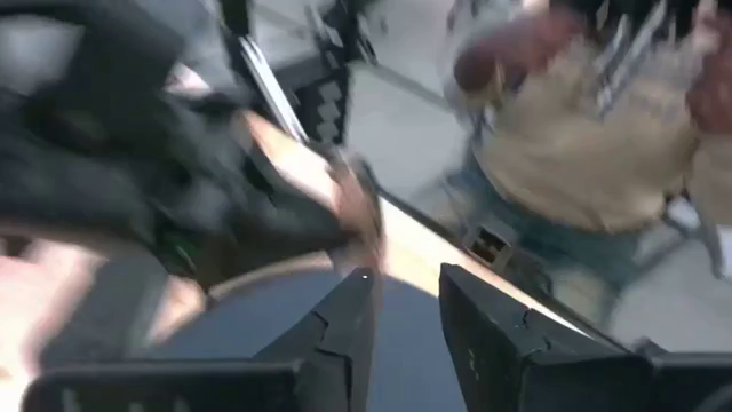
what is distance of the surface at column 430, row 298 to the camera 37.9 cm
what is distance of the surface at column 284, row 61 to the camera 67.8 cm
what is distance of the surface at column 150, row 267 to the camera 12.5 cm
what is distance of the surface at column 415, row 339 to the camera 34.7 cm
